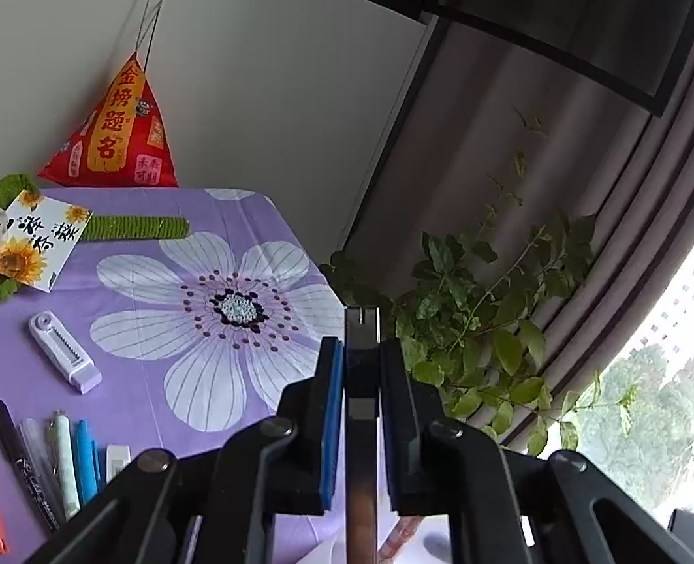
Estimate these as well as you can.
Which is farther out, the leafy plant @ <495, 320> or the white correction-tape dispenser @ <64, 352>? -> Of the two, the leafy plant @ <495, 320> and the white correction-tape dispenser @ <64, 352>, the farther is the leafy plant.
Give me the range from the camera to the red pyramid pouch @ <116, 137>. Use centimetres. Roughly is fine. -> The camera is separated from the red pyramid pouch @ <116, 137> by 43 centimetres.
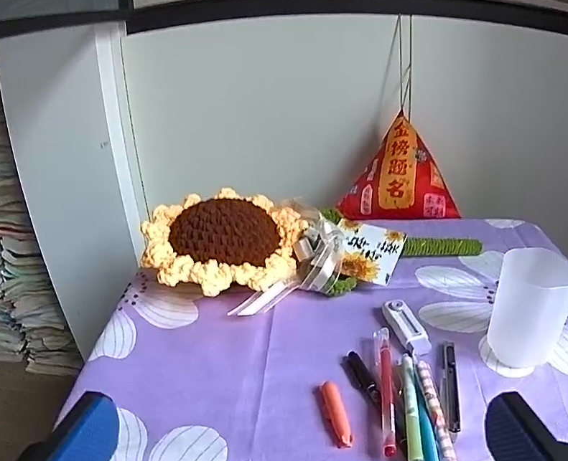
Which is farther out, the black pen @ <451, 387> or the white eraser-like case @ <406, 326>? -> Of the two, the black pen @ <451, 387> and the white eraser-like case @ <406, 326>, the farther is the white eraser-like case.
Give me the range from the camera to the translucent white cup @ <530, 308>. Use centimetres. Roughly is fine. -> The camera is separated from the translucent white cup @ <530, 308> by 33 centimetres.
